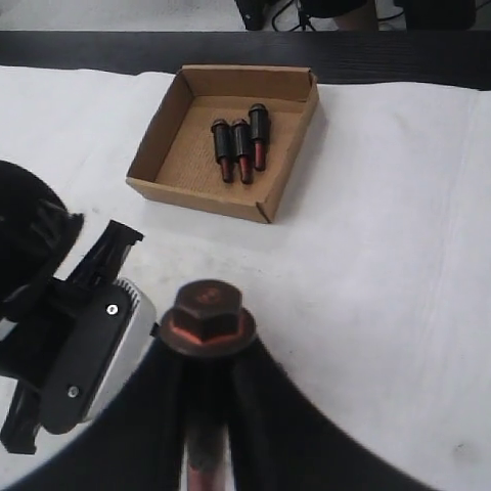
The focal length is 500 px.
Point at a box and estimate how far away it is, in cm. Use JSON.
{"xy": [202, 197], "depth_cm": 46.9}
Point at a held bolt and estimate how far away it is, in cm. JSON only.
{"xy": [209, 318], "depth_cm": 10.1}
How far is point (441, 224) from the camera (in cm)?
41.1
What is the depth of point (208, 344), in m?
0.10
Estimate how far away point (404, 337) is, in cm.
38.1
